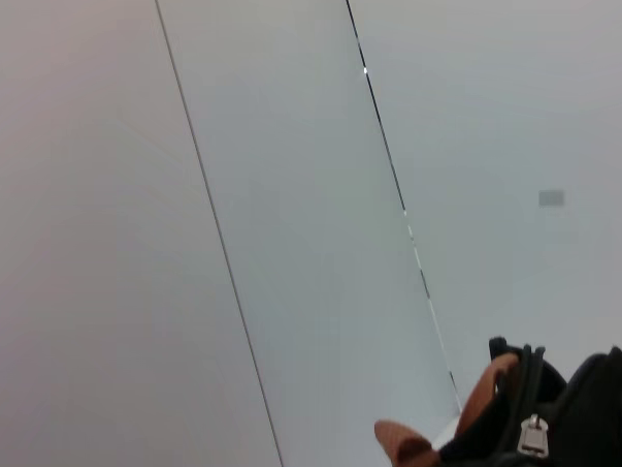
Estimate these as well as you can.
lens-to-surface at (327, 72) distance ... 89.7 centimetres
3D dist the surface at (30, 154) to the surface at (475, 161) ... 65.0 centimetres
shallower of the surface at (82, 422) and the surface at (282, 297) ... the surface at (82, 422)
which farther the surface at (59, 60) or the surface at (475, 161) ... the surface at (475, 161)
